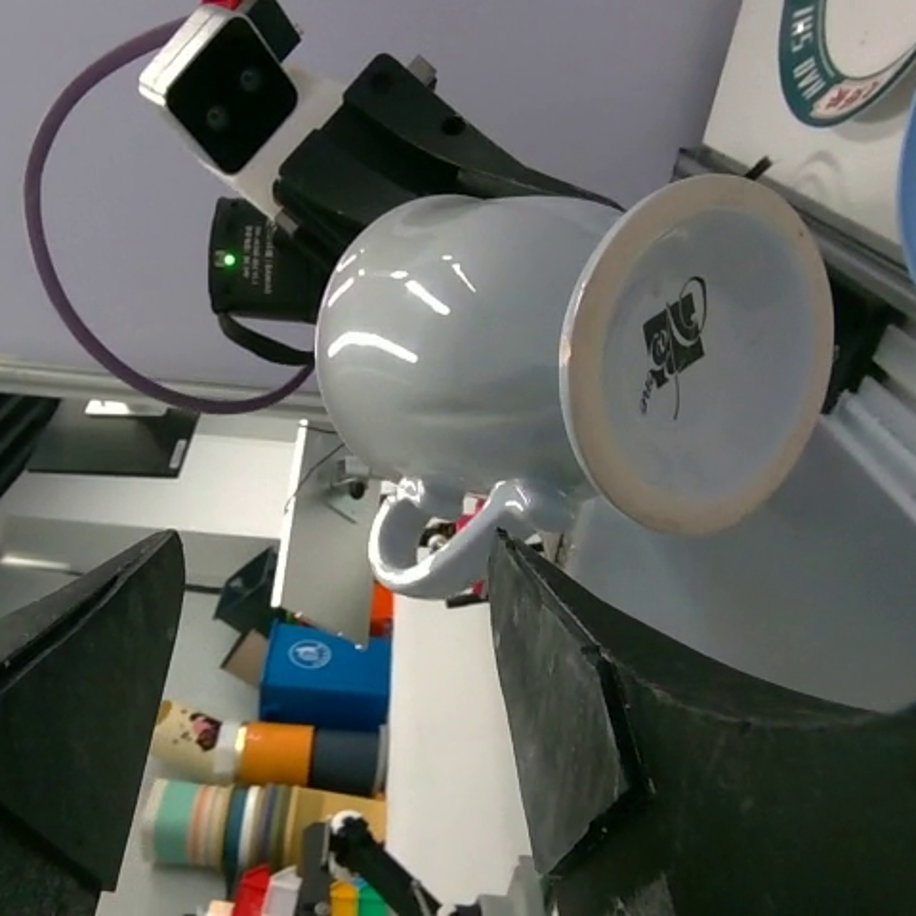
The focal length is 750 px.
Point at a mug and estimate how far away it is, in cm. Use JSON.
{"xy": [500, 382], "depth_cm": 15.9}
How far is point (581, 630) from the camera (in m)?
0.092
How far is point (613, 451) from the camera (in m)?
0.135
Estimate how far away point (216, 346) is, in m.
0.849
